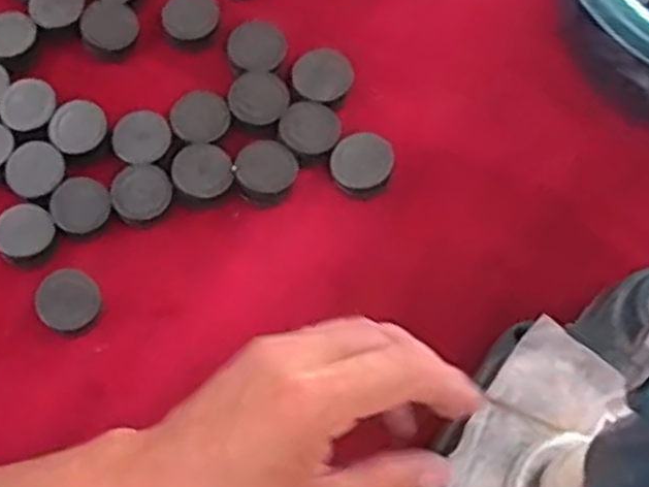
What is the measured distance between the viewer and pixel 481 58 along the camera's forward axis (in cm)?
48.8

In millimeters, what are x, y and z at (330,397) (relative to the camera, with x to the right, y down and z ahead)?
(2, 57, 298)

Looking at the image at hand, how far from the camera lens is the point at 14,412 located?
39.8 centimetres

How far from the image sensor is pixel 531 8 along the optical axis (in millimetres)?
489

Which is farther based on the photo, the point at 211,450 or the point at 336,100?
the point at 336,100

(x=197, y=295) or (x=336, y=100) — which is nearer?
(x=197, y=295)

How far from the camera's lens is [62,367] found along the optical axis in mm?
409

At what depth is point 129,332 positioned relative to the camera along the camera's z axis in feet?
1.37

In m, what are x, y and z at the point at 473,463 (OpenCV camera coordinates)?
(0.066, 0.100, 0.374)

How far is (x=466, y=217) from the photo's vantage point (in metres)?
0.46

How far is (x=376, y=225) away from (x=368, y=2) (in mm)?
141

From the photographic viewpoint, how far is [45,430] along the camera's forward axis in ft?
1.30

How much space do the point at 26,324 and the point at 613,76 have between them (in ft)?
1.09

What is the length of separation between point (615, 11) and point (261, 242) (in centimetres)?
19.9

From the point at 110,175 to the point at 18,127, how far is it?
6.3 centimetres

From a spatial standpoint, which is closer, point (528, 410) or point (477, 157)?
point (528, 410)

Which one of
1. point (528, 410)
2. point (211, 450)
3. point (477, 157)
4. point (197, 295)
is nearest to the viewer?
point (211, 450)

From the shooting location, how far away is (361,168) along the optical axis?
451mm

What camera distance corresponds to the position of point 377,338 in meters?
0.33

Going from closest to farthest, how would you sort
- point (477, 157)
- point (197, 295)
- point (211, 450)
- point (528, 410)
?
point (211, 450), point (528, 410), point (197, 295), point (477, 157)

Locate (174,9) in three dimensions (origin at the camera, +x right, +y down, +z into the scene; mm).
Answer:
(-89, -136, 489)

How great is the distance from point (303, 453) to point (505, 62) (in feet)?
0.90

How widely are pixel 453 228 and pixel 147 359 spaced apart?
0.581ft
